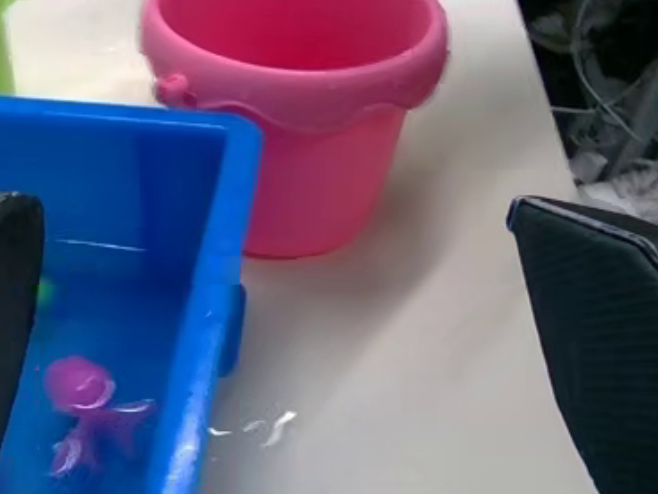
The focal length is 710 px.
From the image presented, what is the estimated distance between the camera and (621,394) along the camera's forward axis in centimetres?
7.8

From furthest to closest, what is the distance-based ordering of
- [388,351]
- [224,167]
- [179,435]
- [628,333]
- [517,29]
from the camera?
1. [517,29]
2. [388,351]
3. [224,167]
4. [179,435]
5. [628,333]

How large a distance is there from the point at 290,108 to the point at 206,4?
9.2 cm

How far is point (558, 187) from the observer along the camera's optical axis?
1.173ft

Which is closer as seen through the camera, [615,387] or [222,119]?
[615,387]

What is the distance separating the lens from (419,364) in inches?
10.68

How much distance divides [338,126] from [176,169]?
0.187 ft

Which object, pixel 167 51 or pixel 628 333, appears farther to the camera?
pixel 167 51

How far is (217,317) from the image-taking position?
6.97 inches

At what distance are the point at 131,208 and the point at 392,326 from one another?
0.368 feet

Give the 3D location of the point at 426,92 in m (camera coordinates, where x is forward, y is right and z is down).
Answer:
(0.257, 0.034, -0.055)

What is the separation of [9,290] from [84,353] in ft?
0.541

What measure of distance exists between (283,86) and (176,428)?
121 mm

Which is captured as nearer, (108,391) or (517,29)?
(108,391)

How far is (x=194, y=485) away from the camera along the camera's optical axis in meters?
0.148

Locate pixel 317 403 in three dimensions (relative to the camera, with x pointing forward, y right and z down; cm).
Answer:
(25.1, -0.5, 5.5)

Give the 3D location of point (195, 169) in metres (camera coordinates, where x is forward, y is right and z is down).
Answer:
(0.231, -0.045, -0.026)

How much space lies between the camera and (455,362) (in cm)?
27.5

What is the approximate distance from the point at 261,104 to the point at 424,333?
0.112m

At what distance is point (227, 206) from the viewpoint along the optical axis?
20.2 centimetres

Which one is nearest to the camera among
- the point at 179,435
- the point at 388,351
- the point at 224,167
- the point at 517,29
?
the point at 179,435

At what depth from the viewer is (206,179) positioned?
23.3 centimetres

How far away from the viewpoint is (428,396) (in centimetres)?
26.1
